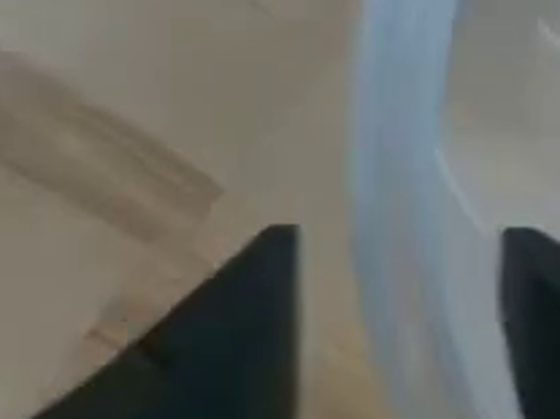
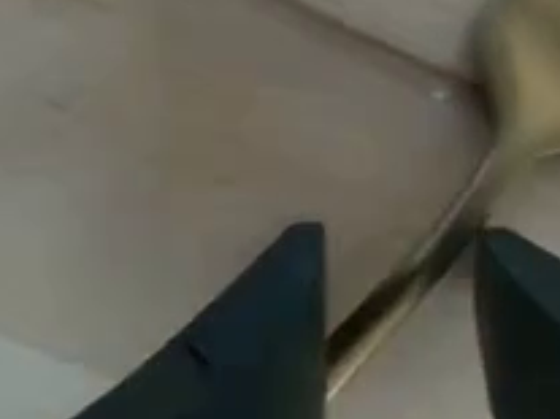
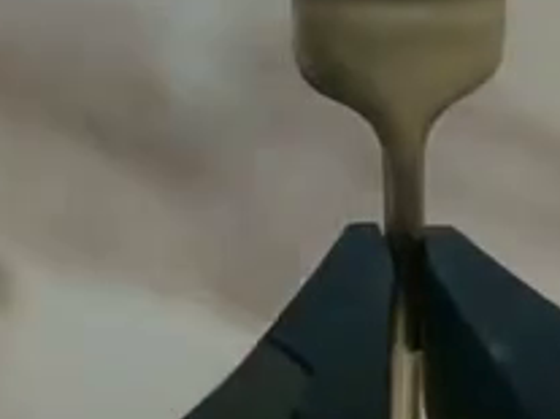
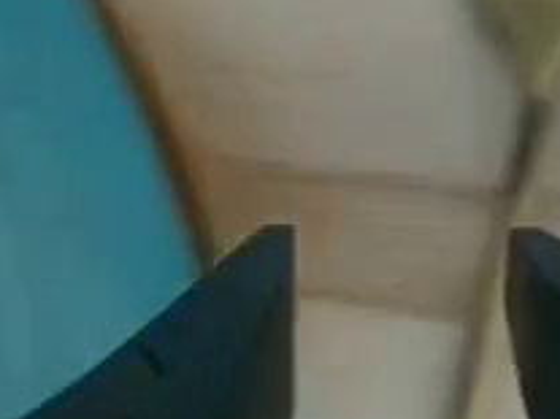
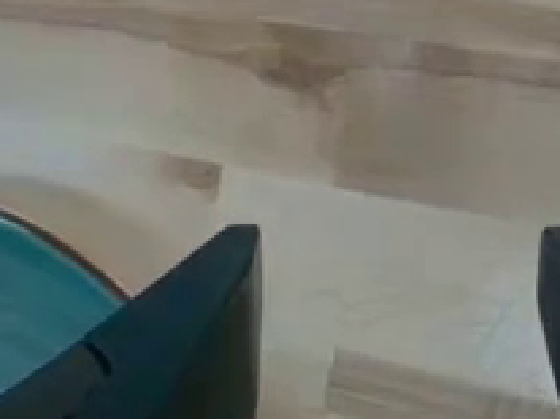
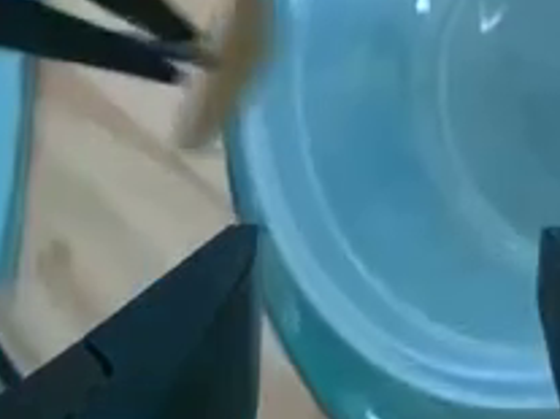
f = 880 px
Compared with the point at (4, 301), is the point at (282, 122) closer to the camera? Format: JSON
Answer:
{"estimate": true}
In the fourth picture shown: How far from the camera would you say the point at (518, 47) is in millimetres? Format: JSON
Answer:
{"estimate_mm": 115}
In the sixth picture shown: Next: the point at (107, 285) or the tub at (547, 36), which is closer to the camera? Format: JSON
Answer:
{"estimate": "tub at (547, 36)"}
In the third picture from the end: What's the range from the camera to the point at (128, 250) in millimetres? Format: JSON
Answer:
{"estimate_mm": 140}
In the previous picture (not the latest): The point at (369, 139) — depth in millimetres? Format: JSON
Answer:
{"estimate_mm": 244}
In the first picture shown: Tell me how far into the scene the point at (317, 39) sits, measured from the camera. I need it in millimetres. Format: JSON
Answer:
{"estimate_mm": 140}
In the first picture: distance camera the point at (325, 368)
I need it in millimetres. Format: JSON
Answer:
{"estimate_mm": 160}
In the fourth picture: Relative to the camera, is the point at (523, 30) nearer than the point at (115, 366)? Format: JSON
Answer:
{"estimate": false}
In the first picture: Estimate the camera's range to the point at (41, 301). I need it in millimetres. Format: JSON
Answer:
{"estimate_mm": 151}
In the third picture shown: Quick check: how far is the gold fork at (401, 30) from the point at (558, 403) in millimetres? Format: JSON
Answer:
{"estimate_mm": 53}
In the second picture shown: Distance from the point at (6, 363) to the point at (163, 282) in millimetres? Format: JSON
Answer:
{"estimate_mm": 23}
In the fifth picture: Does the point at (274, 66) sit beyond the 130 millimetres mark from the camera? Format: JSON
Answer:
{"estimate": true}
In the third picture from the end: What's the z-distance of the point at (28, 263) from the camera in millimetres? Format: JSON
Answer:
{"estimate_mm": 145}
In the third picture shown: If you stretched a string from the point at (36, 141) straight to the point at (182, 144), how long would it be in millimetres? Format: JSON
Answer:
{"estimate_mm": 26}
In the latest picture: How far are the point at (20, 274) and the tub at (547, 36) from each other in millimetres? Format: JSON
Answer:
{"estimate_mm": 374}
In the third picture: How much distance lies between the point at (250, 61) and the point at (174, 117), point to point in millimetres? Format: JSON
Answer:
{"estimate_mm": 17}
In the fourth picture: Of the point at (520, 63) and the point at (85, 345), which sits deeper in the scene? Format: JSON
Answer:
{"estimate": "point at (85, 345)"}
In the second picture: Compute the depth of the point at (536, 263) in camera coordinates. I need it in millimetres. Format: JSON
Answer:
{"estimate_mm": 94}
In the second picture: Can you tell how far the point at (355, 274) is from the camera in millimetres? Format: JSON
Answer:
{"estimate_mm": 112}
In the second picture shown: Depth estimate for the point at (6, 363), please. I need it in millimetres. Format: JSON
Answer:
{"estimate_mm": 115}
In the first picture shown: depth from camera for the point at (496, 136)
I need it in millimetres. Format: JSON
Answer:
{"estimate_mm": 149}
